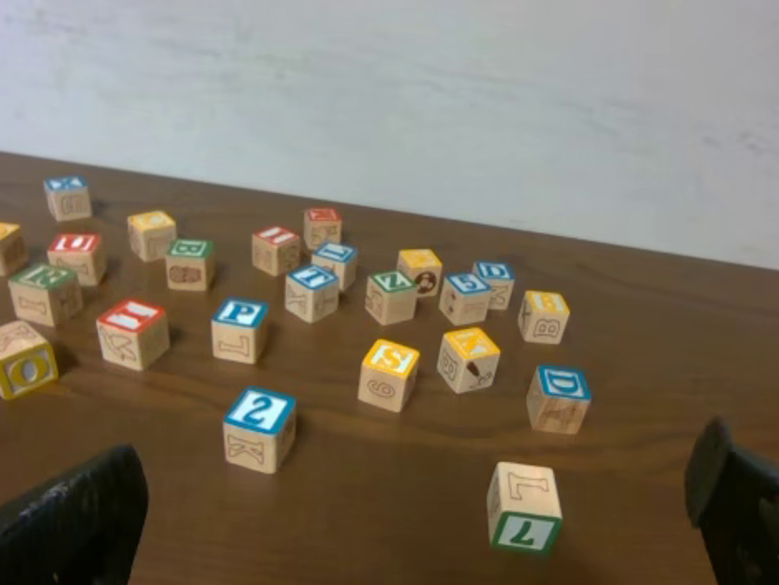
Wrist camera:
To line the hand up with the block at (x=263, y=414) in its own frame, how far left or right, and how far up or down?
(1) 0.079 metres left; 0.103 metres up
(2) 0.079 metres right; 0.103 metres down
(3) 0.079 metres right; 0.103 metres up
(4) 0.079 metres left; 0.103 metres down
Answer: 4
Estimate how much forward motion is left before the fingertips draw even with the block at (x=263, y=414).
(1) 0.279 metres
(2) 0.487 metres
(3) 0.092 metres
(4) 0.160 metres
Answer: 4
